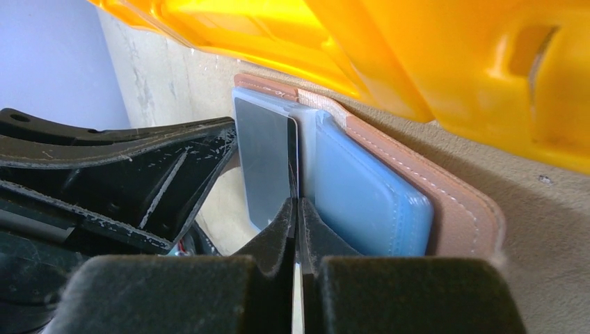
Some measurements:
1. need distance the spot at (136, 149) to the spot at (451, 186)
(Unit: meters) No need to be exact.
0.14
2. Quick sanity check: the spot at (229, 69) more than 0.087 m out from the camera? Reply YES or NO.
YES
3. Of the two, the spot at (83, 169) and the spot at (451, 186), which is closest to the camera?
spot at (451, 186)
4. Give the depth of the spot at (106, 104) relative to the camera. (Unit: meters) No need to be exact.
0.60
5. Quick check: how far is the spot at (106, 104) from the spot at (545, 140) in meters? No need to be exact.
0.71
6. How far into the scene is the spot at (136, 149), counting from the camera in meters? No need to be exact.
0.15
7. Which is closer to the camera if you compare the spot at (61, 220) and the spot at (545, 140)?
spot at (545, 140)
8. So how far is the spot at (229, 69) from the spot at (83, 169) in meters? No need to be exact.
0.10
